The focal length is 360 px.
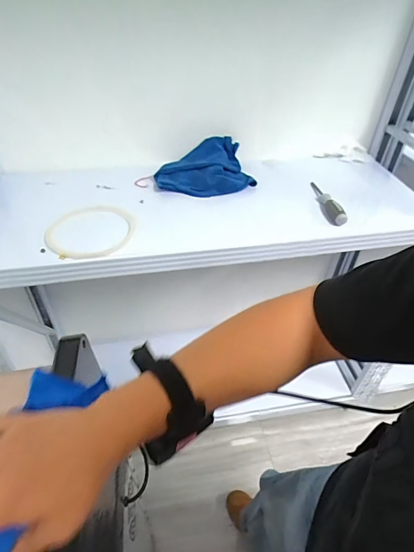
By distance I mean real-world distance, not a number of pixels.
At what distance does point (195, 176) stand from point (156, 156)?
299 mm

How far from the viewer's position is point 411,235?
826mm

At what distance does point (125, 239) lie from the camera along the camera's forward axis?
81.2 centimetres

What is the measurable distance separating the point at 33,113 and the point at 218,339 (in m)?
1.024

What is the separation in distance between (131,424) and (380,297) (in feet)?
0.747

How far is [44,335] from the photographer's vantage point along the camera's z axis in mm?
1307

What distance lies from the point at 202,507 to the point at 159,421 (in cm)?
109.0

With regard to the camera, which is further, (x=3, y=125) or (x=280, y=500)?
(x=3, y=125)

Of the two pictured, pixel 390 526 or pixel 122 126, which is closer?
pixel 390 526

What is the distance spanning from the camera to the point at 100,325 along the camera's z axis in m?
1.437

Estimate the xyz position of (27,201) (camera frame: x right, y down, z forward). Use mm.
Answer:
(-478, -199, 958)

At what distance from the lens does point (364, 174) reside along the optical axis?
1065 mm

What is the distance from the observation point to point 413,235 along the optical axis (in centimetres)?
82.6

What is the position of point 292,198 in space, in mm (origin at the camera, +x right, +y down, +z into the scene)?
(239, -217, 1005)

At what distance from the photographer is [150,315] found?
4.897ft

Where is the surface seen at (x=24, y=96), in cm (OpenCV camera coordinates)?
(-51.1, -50.4, 100.5)

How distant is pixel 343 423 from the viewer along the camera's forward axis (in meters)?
1.426

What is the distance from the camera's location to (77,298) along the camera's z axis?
1332 millimetres

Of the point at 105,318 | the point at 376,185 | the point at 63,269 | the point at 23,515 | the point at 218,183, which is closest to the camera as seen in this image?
the point at 23,515

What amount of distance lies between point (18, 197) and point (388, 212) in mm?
1028

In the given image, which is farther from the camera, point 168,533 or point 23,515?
point 168,533

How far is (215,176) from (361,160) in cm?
48.5

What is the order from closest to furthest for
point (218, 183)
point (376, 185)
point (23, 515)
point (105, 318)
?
point (23, 515) → point (218, 183) → point (376, 185) → point (105, 318)
